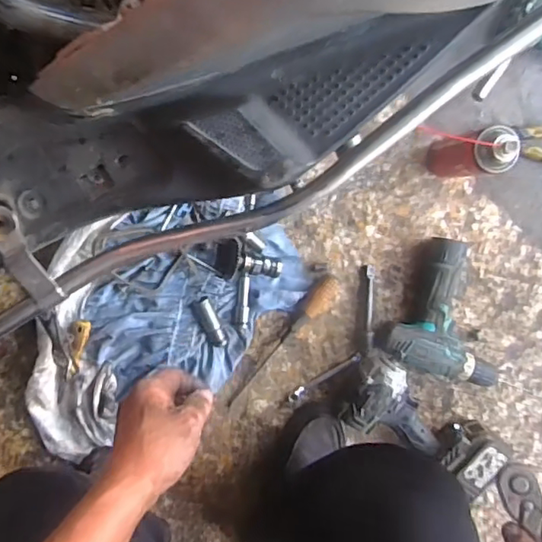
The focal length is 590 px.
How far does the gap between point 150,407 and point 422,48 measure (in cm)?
33.0

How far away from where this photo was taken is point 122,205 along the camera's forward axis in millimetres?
480

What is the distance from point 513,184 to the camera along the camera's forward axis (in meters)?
0.912

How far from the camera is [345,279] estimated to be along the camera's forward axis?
0.888 metres

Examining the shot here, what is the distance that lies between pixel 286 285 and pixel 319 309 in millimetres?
62

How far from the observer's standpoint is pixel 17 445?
0.836m

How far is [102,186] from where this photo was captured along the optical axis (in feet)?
1.596

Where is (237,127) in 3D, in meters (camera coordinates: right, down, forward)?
(-0.026, -0.105, 0.431)

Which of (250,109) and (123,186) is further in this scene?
(123,186)

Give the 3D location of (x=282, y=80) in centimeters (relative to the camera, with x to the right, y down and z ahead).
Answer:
(0.8, -13.9, 43.2)

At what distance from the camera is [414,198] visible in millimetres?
900

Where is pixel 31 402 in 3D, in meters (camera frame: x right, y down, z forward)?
(-0.344, 0.189, 0.811)

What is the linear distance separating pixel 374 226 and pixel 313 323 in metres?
0.172

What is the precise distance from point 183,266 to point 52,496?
38.6 centimetres

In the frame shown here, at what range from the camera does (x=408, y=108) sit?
0.481 metres

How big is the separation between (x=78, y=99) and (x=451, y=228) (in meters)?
0.650

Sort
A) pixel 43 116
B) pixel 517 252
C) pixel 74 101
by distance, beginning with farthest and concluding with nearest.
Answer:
pixel 517 252 → pixel 43 116 → pixel 74 101

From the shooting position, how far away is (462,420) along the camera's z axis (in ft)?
3.050

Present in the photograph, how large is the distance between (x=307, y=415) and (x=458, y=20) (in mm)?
630

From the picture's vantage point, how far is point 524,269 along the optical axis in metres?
0.934

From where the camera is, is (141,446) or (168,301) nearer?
(141,446)

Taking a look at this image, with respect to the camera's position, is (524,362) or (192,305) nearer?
(192,305)

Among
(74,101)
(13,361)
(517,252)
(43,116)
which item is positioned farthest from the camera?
(517,252)
